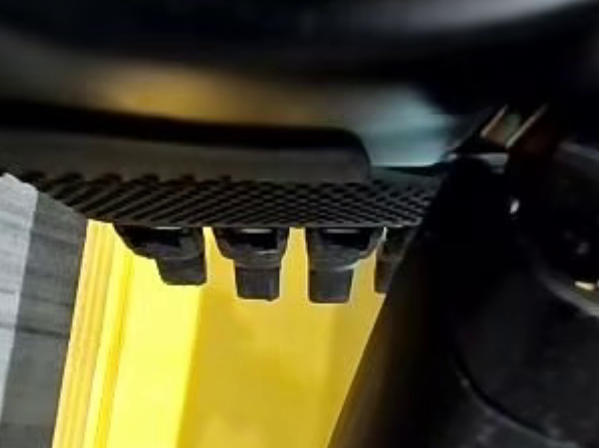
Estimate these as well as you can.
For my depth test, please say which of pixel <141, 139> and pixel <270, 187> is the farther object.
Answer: pixel <270, 187>
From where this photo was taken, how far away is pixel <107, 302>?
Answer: about 46.3 cm
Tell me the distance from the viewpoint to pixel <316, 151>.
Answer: about 6.5 cm
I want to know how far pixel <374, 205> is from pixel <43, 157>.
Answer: about 4.4 cm
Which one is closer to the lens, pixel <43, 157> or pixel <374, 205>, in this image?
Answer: pixel <43, 157>
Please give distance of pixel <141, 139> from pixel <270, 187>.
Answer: about 2.5 cm
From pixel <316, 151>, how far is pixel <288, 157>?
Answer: about 0.3 cm
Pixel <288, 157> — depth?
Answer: about 6.6 cm
